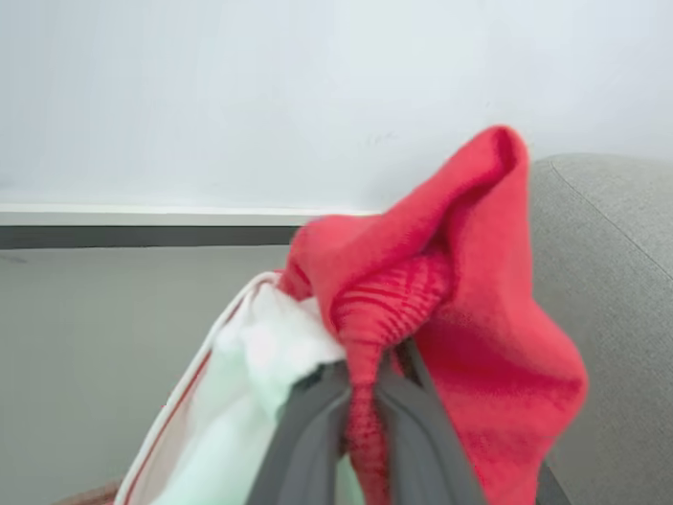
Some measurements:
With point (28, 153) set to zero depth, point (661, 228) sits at -13cm.
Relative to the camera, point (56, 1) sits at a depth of 48cm.
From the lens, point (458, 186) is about 9cm away.
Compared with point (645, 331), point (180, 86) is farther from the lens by 18cm.
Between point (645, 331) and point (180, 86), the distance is 56cm.
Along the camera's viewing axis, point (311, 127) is 67cm out.
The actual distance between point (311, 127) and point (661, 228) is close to 45cm.
